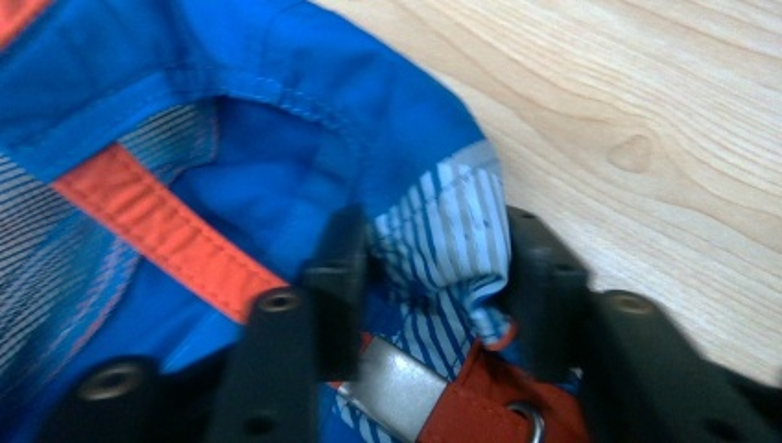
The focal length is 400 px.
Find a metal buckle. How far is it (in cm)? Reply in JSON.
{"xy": [397, 388], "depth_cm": 8.4}
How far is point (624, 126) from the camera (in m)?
0.125
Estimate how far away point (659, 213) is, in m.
0.116
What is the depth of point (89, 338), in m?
0.095
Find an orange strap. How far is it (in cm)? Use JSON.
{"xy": [154, 229], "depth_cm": 8.6}
